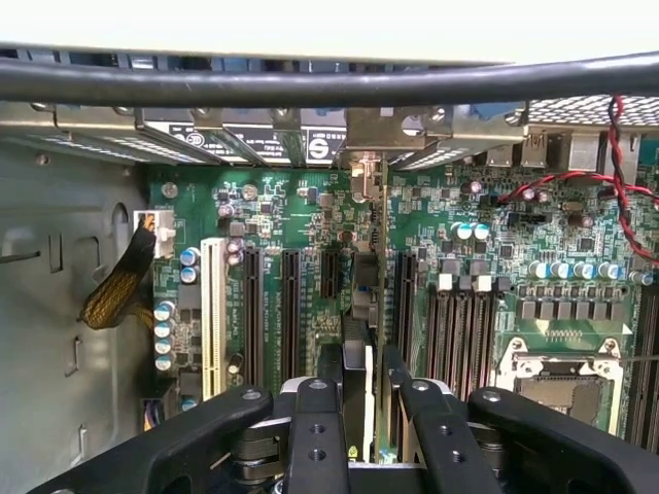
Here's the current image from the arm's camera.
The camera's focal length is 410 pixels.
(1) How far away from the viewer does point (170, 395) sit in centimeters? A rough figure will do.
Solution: The estimated depth of point (170, 395) from the camera is 21 centimeters.
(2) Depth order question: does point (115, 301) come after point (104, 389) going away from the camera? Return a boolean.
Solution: false
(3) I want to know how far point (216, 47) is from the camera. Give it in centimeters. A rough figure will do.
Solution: The camera is separated from point (216, 47) by 6 centimeters.
